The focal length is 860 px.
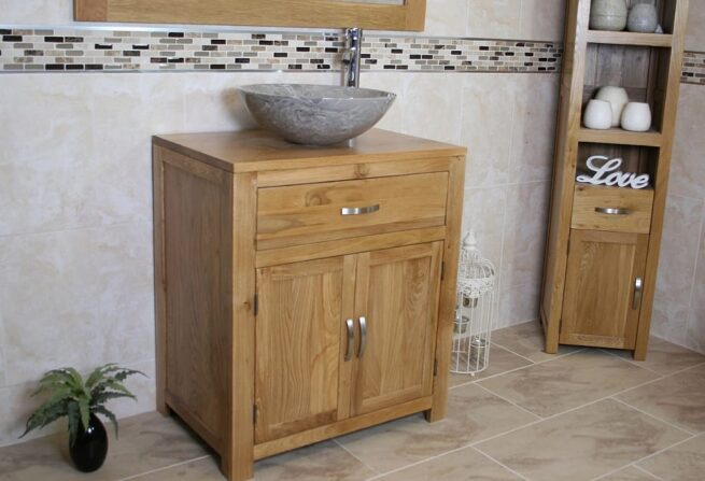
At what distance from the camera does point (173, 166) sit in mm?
2244

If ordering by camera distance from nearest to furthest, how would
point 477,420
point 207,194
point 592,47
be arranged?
1. point 207,194
2. point 477,420
3. point 592,47

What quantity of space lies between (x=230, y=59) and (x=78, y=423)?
1057 millimetres

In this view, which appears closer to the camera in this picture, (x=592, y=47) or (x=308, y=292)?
(x=308, y=292)

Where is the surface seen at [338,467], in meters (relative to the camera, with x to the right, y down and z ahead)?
(-0.04, 0.59, 2.24)

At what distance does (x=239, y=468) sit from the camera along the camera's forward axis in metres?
2.14

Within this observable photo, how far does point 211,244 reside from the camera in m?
2.10

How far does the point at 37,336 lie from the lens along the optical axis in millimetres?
2264

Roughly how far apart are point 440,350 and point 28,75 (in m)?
1.33

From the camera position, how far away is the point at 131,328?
2.42 m

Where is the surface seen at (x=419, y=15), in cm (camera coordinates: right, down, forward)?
(21, -71, 272)

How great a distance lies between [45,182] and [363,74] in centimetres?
103

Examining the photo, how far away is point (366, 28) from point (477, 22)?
494 millimetres

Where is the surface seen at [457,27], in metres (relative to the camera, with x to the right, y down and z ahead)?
(0.35, -0.71, 2.87)

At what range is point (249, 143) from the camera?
2234 mm

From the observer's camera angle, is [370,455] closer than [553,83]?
Yes

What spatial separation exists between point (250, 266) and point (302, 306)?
20 cm

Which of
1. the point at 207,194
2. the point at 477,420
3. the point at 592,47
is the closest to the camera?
the point at 207,194

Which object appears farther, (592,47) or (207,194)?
(592,47)

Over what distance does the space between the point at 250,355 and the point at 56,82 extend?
837 millimetres

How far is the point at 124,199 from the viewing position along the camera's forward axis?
2314 millimetres

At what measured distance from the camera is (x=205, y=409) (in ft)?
7.39

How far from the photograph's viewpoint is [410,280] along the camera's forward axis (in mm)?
2350
